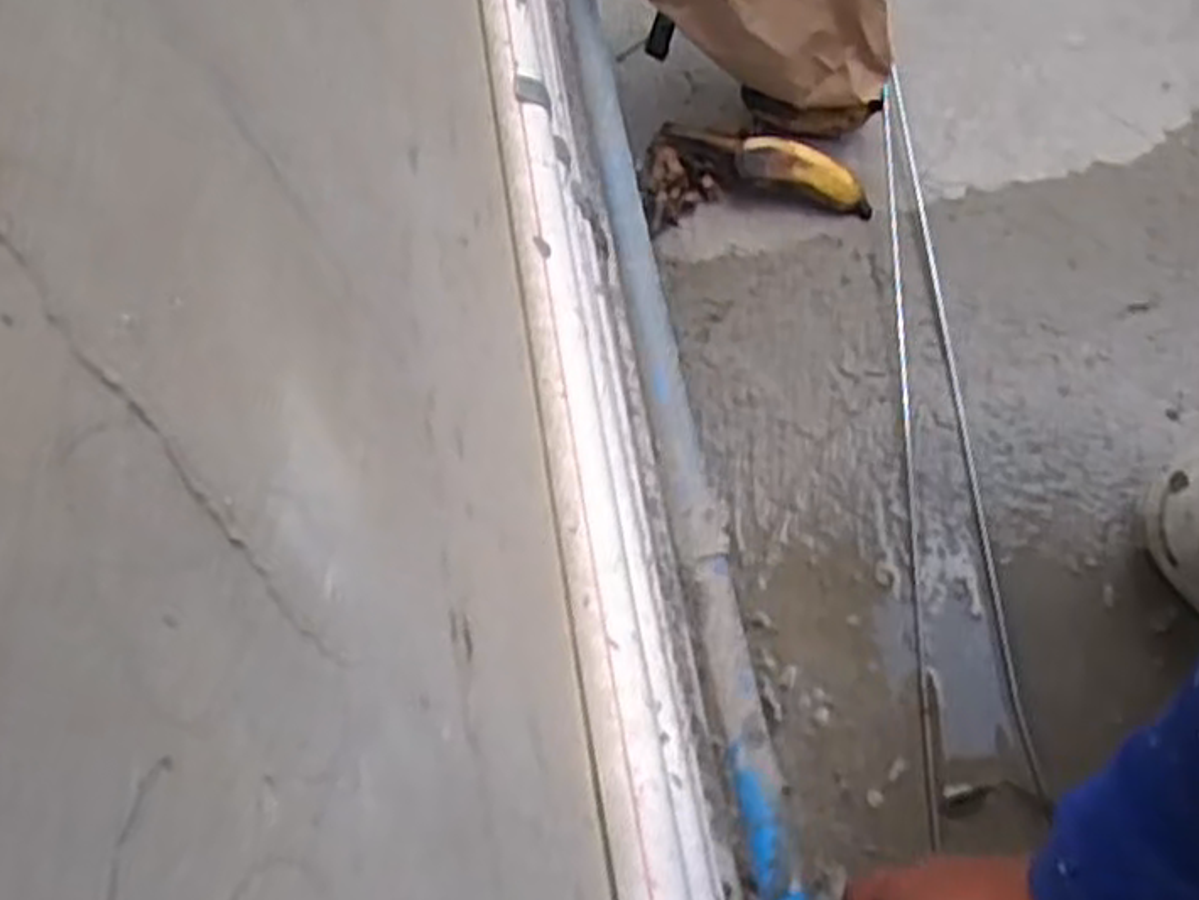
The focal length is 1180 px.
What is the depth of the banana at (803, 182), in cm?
83.1
